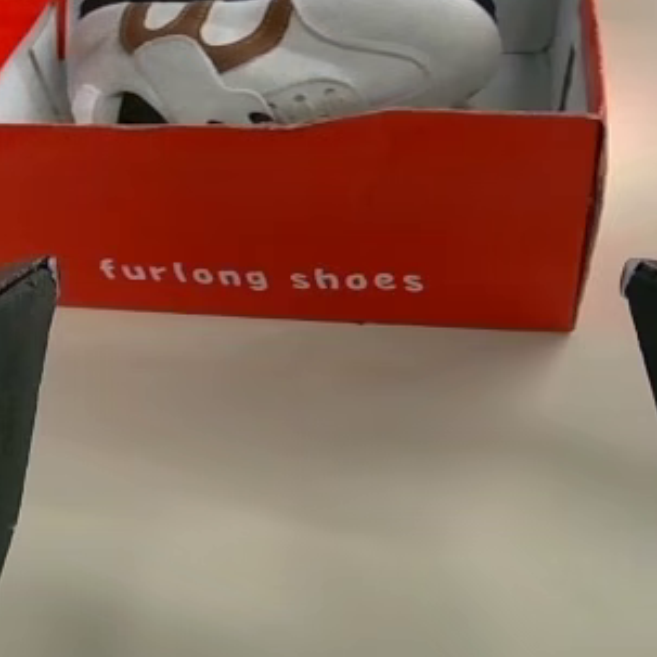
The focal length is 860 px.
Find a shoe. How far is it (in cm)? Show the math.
Pixel: (332, 44)
Edge pixels: (67, 70), (494, 27)
Size in pixels = √((494 − 67)² + (70 − 27)²) = 429 px
True size ≈ 14.5 cm
Depth = focal length × true size / size in pixels = 860 × 14.5 / 429 = 29.1 cm
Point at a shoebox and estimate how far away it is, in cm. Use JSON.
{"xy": [406, 217], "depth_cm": 22.5}
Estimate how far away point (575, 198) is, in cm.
20.8
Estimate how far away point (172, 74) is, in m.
0.28
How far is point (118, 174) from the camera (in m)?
0.23
